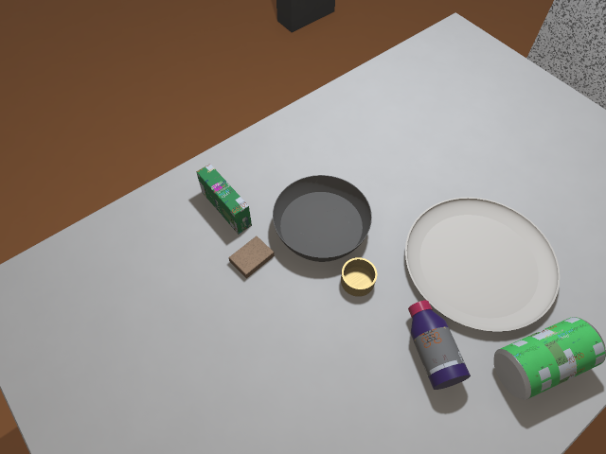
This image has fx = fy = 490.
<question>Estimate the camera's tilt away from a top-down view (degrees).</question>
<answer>approximately 32 deg</answer>
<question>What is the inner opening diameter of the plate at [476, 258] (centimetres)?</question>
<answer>approximately 22 cm</answer>
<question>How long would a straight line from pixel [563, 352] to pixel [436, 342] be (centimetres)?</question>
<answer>approximately 15 cm</answer>
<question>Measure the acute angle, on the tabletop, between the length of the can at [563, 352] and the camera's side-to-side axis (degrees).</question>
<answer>approximately 23 deg</answer>
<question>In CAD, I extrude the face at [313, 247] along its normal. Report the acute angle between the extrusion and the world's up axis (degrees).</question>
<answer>approximately 0 deg</answer>
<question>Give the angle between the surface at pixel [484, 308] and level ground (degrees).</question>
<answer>approximately 0 deg</answer>
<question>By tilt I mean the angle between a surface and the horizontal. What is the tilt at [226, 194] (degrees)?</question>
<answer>approximately 0 deg</answer>
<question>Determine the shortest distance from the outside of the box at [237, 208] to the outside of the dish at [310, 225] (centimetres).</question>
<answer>approximately 3 cm</answer>
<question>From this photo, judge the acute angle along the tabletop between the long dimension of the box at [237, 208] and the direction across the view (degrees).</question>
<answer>approximately 51 deg</answer>
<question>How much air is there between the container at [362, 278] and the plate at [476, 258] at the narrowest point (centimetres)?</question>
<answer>approximately 5 cm</answer>
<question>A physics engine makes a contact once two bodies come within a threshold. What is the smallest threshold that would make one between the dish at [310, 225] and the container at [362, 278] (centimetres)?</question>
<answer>approximately 1 cm</answer>
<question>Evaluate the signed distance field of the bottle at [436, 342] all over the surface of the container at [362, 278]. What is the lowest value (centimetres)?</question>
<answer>approximately 6 cm</answer>
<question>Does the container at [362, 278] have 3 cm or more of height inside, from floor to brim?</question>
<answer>no</answer>
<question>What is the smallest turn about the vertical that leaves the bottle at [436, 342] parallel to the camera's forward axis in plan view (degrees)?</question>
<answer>approximately 16 deg</answer>
